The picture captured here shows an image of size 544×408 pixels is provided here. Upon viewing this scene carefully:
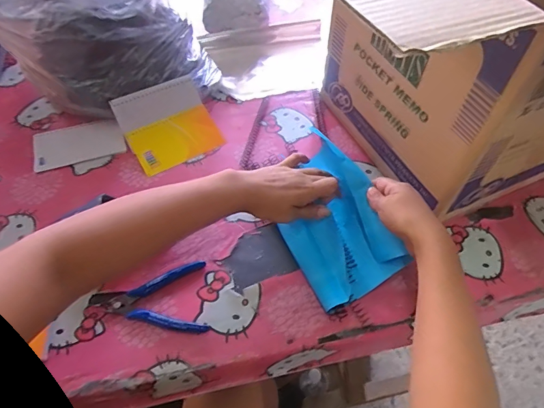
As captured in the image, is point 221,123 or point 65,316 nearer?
point 65,316

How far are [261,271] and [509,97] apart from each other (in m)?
0.318

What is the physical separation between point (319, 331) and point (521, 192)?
1.212 ft

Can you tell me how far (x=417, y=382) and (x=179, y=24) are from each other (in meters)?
0.596

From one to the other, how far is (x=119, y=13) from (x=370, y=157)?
414mm

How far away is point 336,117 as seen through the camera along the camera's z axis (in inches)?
25.62

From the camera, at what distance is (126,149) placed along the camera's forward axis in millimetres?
608

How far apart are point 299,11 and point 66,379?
777 millimetres

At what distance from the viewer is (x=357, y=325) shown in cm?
44.9

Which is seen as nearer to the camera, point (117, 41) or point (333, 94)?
point (117, 41)

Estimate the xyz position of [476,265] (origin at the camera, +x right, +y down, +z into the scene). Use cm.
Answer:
(25.9, 7.8, 50.6)

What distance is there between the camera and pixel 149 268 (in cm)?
50.3

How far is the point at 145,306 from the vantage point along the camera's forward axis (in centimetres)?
46.8

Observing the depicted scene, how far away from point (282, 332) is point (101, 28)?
46.4cm

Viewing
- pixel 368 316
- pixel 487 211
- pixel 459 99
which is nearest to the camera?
pixel 459 99

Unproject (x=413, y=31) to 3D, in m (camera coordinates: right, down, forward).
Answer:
(0.098, -0.120, 0.278)

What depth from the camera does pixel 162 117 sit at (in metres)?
0.636

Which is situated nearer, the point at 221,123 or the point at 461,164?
the point at 461,164

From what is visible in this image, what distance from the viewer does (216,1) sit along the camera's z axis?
71.6 centimetres

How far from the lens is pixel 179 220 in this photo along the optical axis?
16.04 inches

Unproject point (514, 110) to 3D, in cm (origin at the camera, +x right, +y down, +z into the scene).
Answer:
(22.8, -8.8, 37.7)

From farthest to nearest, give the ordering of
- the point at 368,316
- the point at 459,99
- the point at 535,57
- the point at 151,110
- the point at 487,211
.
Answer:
the point at 151,110
the point at 487,211
the point at 368,316
the point at 459,99
the point at 535,57

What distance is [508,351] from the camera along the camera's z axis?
1296 millimetres
